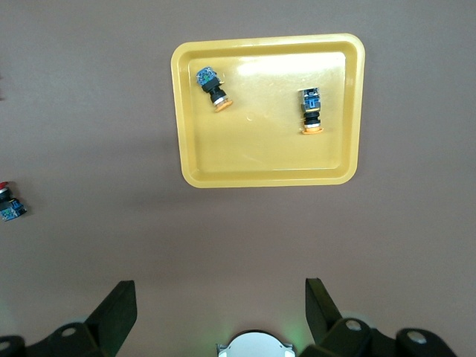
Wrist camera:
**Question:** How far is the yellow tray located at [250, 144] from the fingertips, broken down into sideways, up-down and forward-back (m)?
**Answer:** 0.035 meters right; 0.081 meters up; 0.410 meters forward

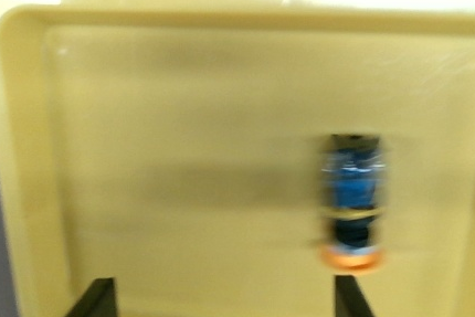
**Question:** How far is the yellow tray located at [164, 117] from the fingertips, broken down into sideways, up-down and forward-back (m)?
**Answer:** 0.047 meters left; 0.056 meters up; 0.125 meters forward

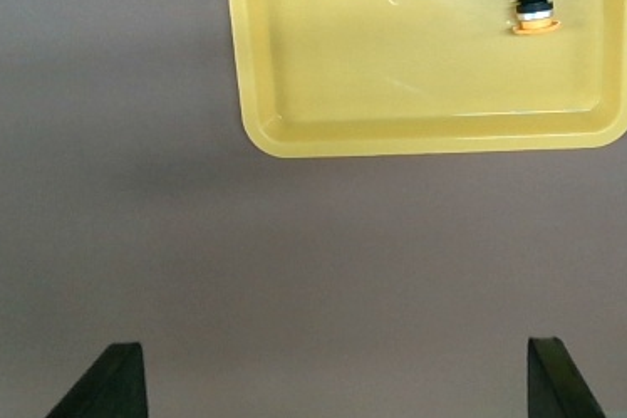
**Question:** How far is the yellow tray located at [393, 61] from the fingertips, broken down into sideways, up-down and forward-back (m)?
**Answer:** 0.027 meters right; 0.059 meters up; 0.409 meters forward

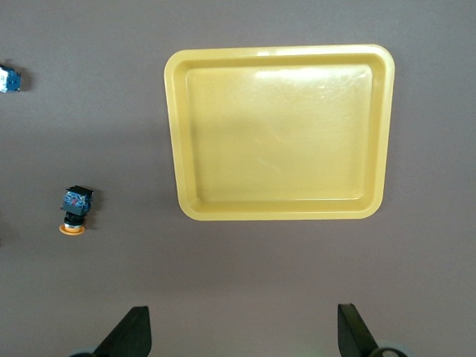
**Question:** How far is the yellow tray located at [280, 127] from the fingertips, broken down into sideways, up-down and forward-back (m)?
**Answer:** 0.039 meters right; 0.125 meters up; 0.358 meters forward

